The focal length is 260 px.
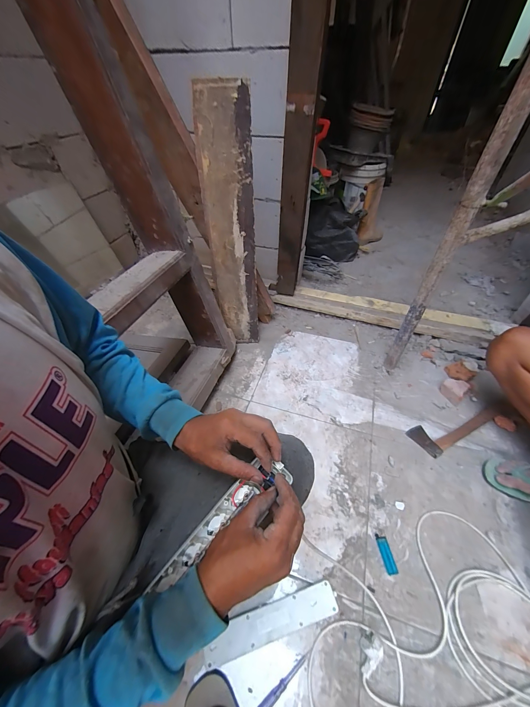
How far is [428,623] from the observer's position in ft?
1.734

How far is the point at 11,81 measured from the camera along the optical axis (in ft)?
2.839

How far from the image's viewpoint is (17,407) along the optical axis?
21.0cm

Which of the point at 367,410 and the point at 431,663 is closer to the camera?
the point at 431,663

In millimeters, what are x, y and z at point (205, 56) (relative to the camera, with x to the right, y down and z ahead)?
(-188, -933, 827)

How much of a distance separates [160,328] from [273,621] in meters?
1.019

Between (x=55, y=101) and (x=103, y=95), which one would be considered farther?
(x=55, y=101)

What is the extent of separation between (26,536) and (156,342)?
32.05 inches

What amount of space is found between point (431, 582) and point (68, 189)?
168.0 cm

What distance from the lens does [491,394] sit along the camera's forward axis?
88.8 centimetres

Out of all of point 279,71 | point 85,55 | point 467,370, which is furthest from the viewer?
point 467,370

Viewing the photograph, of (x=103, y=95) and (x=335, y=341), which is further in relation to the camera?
(x=335, y=341)

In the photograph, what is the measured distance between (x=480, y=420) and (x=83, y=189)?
67.22 inches

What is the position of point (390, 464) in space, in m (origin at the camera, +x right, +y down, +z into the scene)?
(0.354, 0.312, 0.743)

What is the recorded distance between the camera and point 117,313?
55.0cm

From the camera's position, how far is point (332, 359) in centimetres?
101.9

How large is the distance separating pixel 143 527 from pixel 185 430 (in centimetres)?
16.3

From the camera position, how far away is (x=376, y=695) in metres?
0.467

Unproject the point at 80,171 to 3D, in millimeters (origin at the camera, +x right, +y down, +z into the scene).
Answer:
(-748, -738, 1070)

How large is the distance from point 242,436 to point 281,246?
2.964 ft

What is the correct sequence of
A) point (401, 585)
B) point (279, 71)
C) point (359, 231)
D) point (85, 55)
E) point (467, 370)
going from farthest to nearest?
1. point (359, 231)
2. point (467, 370)
3. point (279, 71)
4. point (401, 585)
5. point (85, 55)

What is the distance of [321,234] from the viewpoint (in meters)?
1.454

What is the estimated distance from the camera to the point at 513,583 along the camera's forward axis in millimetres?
569
